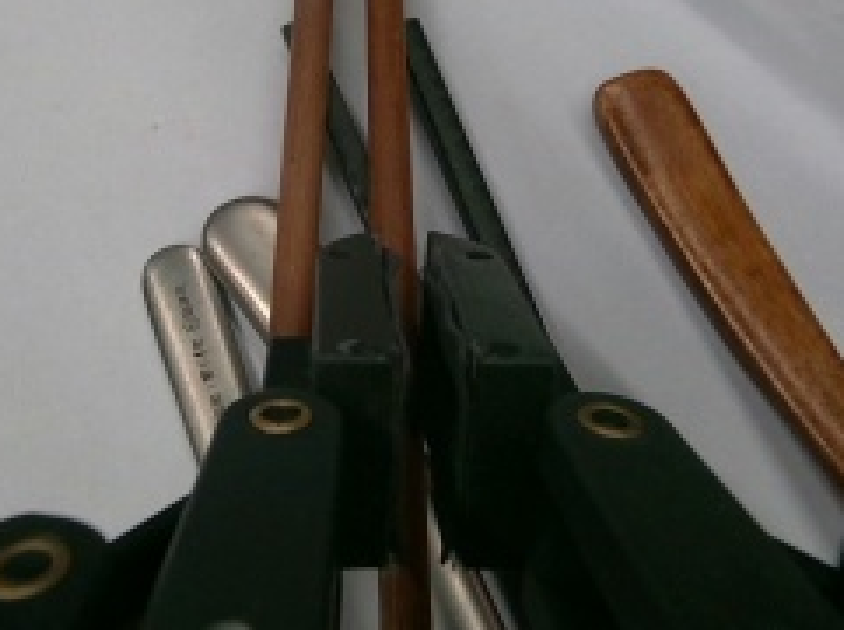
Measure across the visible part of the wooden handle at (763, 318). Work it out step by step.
True size ~ 1.3 cm
Opposite edges: (729, 340), (800, 295)
Size in pixels = sqrt((800 - 729)**2 + (340 - 295)**2) = 84 px
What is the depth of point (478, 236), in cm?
13.4
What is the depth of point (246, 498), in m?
0.059
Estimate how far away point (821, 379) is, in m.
0.114
